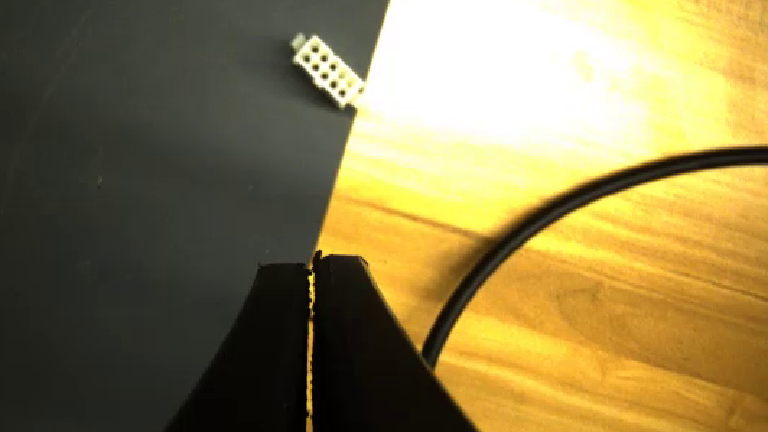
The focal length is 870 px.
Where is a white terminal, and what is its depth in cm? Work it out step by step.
Pixel: (329, 74)
Opposite edges: (294, 39), (357, 100)
Apparent size = √((357 − 294)² + (100 − 39)²) = 88 px
Actual size ≈ 2.8 cm
Distance from the camera = focal length × actual size ÷ apparent size = 870 × 2.8 ÷ 88 = 27.7 cm
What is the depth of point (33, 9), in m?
0.257
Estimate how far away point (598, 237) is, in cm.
28.6
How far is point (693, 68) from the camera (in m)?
0.276
